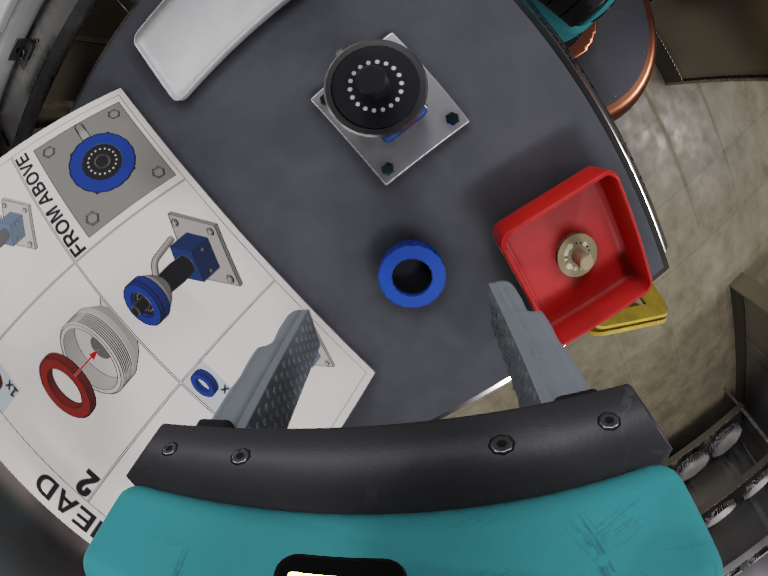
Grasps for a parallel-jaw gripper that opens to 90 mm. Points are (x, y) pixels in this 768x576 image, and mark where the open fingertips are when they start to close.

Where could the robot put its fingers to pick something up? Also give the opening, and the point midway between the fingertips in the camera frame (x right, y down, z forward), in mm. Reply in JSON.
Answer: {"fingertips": [[368, 271], [455, 271]], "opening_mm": 80, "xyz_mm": [25, -15, 315]}

